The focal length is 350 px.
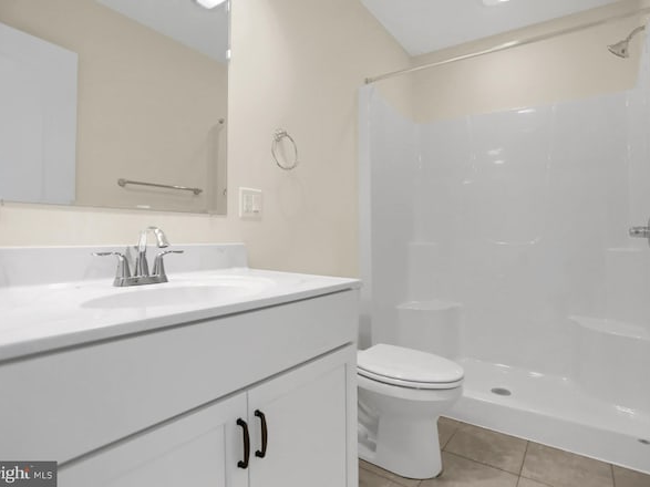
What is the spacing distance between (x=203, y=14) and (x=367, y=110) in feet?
3.42

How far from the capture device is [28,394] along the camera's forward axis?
1.42 ft

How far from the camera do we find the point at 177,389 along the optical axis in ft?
1.93

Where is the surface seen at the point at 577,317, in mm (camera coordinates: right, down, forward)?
(1505, 438, 2074)

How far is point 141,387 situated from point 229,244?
0.80 metres

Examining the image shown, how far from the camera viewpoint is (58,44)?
92 centimetres

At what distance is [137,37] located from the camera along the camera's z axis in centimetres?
108

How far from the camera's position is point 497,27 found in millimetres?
2375

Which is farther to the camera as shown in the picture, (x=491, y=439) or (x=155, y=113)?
(x=491, y=439)

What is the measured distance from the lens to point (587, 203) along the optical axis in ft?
6.86

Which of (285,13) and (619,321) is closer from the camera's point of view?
(285,13)

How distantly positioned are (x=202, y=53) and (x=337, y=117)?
33.0 inches

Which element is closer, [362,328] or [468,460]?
[468,460]

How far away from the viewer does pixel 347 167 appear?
1997 millimetres

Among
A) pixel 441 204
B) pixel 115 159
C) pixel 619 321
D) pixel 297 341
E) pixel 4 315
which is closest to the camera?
pixel 4 315

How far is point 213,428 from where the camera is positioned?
0.65 meters

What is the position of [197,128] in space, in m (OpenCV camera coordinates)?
(-0.44, -0.40, 1.23)

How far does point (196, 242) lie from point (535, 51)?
2.51 m

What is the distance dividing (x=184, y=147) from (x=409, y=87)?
6.90 ft

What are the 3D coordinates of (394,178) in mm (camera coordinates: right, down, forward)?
(470, -434, 2359)

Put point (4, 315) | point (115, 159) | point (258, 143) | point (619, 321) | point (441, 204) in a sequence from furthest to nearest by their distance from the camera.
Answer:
1. point (441, 204)
2. point (619, 321)
3. point (258, 143)
4. point (115, 159)
5. point (4, 315)

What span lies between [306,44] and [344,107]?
1.31 feet

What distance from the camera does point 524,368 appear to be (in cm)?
219
